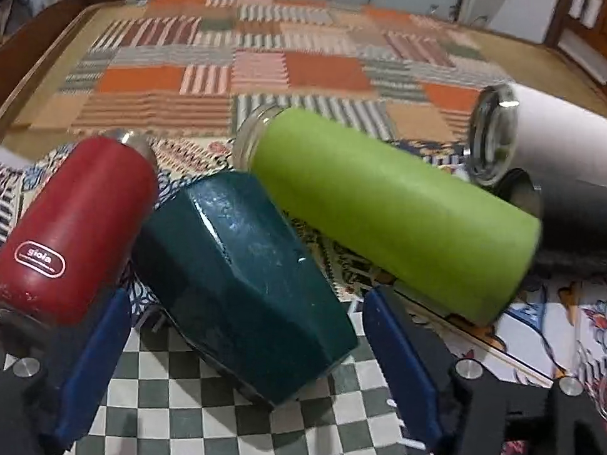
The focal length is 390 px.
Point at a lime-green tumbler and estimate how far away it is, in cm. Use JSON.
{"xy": [442, 235], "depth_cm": 16.2}
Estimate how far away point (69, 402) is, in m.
0.062
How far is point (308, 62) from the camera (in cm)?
80.4
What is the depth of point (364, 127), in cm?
63.3
